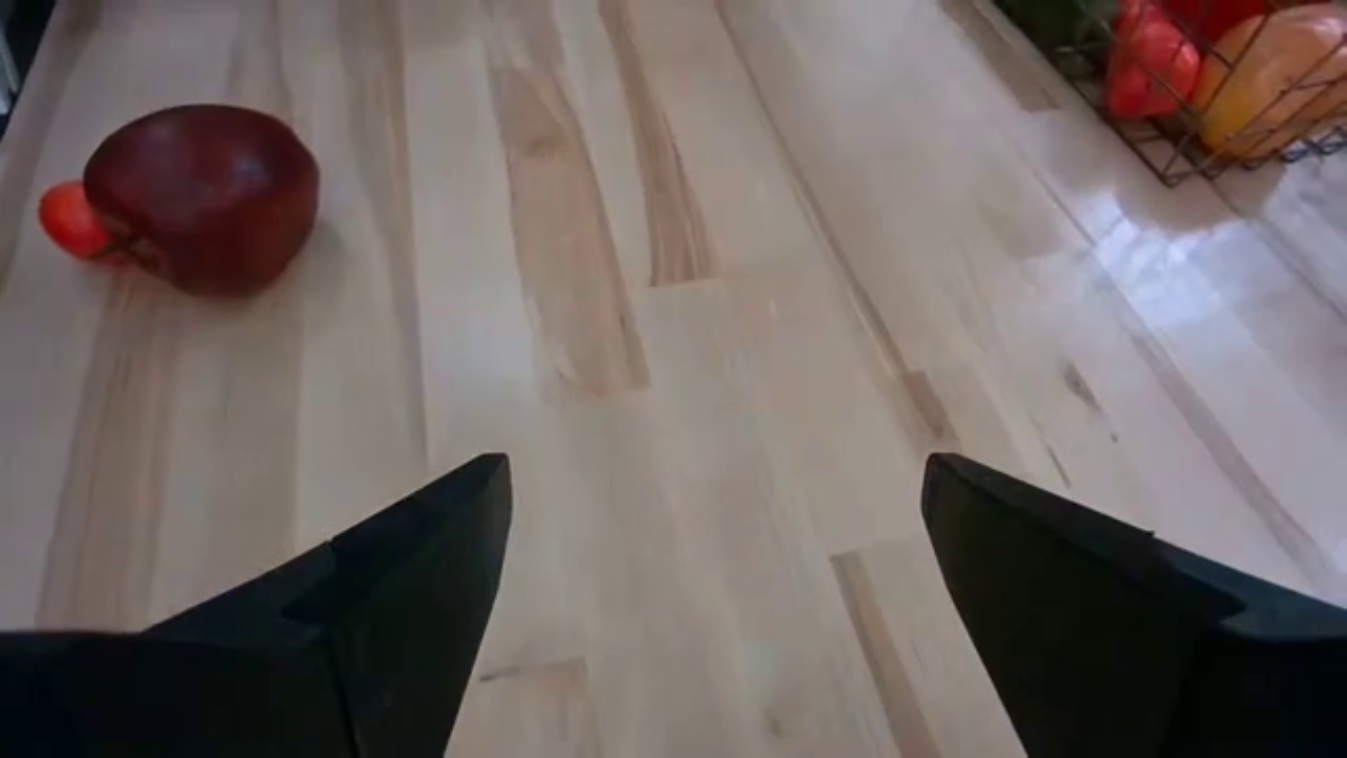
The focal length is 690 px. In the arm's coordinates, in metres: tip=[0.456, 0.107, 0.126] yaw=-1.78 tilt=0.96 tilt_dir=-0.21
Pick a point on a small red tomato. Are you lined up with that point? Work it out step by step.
Small red tomato: at (72, 224)
Spot straight below the gripper: (700, 665)
Gap right in the image ≈ -0.246 m
Gap up in the image ≈ 0.153 m
Image right, in the arm's axes = (cos(yaw), sin(yaw)) = (cos(-1.78), sin(-1.78)) = (-0.208, -0.978)
Image up, in the arm's axes = (-sin(yaw), cos(yaw)) = (0.978, -0.208)
Move = gap right × image right + gap up × image up = -0.246 × (-0.208, -0.978) + 0.153 × (0.978, -0.208) = (0.201, 0.209) m
New position = tip + move = (0.456, 0.107) + (0.201, 0.209) = (0.657, 0.316) m
Length of the move = √(0.201² + 0.209²) = 0.290 m
Lined up (within 0.02 m)? 0.290 ≥ 0.02, so no
